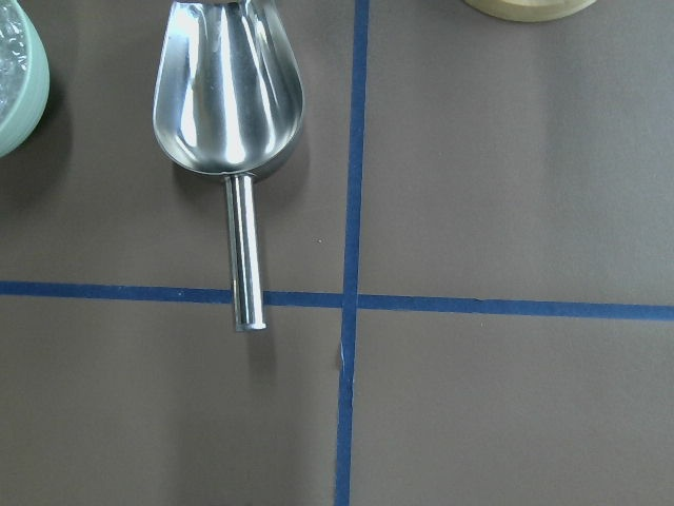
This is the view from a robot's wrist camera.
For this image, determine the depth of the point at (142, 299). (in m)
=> 0.340 m
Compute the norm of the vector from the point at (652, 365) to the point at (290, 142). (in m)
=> 0.283 m
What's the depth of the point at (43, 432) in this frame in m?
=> 0.334 m
